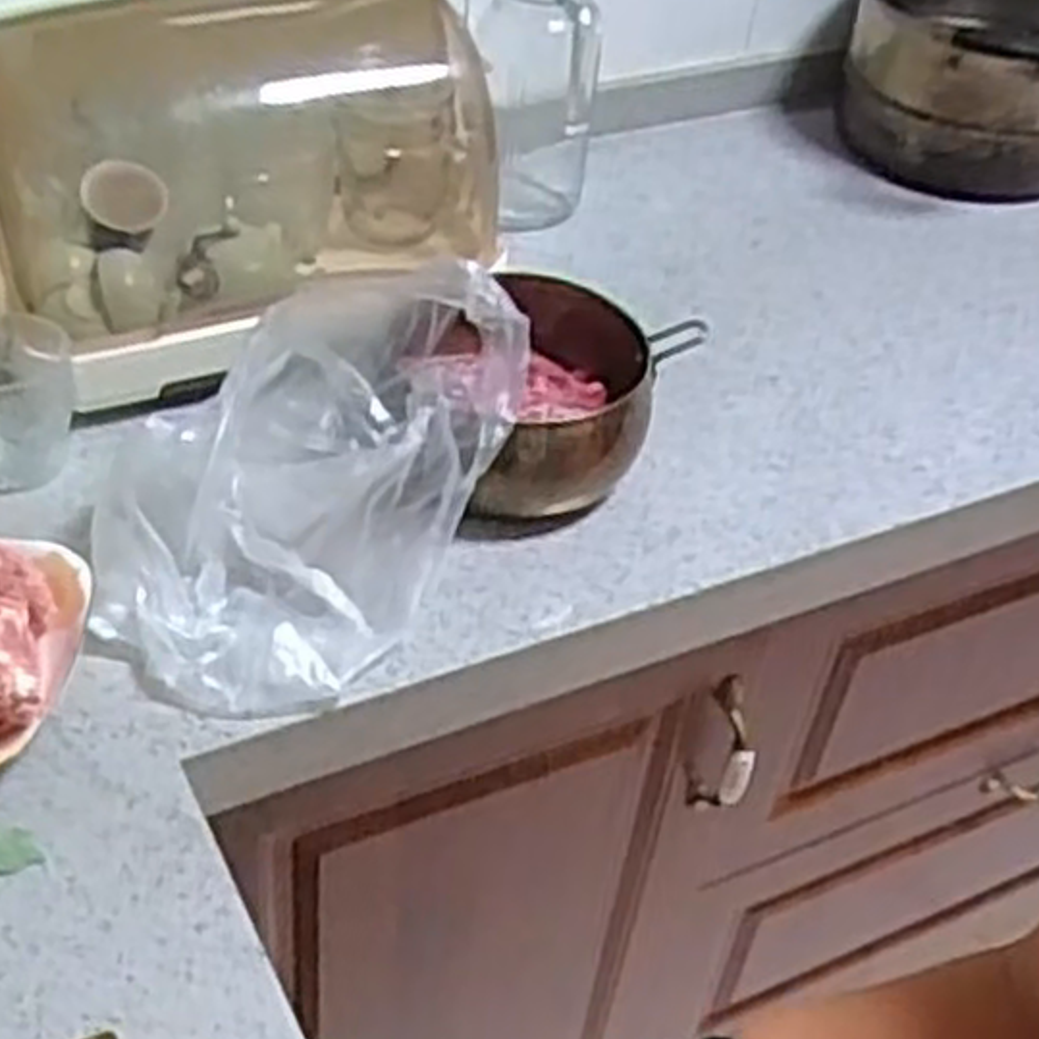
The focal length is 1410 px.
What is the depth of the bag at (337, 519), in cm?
77.9
